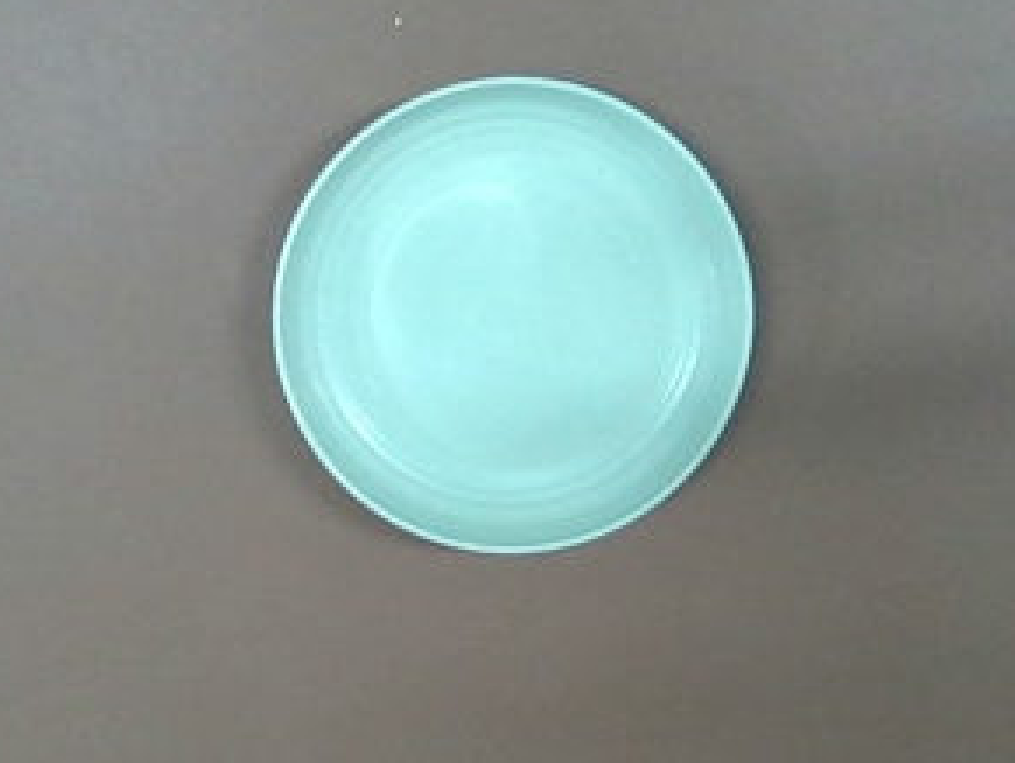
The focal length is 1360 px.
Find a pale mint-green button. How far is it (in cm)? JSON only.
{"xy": [516, 278], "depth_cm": 53.4}
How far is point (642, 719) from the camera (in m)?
0.560
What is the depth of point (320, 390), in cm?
53.6
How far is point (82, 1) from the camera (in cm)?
52.4
